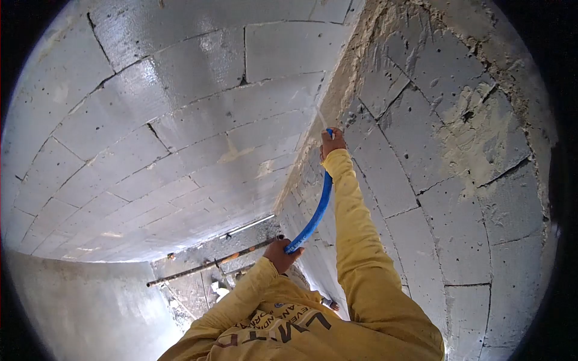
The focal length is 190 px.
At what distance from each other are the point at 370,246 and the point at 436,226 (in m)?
0.299

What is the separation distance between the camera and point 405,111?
39.1 centimetres

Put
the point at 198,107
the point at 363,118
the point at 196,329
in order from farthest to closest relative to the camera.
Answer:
the point at 363,118, the point at 198,107, the point at 196,329

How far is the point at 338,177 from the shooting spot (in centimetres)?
41.5

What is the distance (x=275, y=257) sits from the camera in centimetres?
43.2

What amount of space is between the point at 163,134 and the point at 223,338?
58.5 cm

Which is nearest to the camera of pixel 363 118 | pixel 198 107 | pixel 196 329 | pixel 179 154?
pixel 196 329

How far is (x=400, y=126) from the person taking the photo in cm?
43.1

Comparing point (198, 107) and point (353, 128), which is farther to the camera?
point (353, 128)

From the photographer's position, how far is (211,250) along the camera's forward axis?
266.6 cm

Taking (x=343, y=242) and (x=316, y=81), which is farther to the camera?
(x=316, y=81)

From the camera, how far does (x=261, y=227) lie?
2855 mm

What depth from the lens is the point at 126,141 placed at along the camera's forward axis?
16.24 inches

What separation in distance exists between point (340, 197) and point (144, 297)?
291.8 cm

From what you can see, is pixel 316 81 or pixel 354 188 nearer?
pixel 354 188

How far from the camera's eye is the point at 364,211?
1.171ft

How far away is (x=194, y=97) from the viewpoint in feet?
1.419

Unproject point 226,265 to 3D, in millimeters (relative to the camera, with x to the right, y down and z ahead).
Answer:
(-871, 1226, 2684)

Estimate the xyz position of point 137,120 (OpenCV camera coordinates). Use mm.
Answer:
(-405, -195, 377)

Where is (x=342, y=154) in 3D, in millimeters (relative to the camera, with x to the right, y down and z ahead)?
(145, -82, 420)

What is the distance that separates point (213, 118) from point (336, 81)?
46.3cm

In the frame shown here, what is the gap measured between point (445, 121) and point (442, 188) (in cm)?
18.0

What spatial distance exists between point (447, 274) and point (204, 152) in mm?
1021
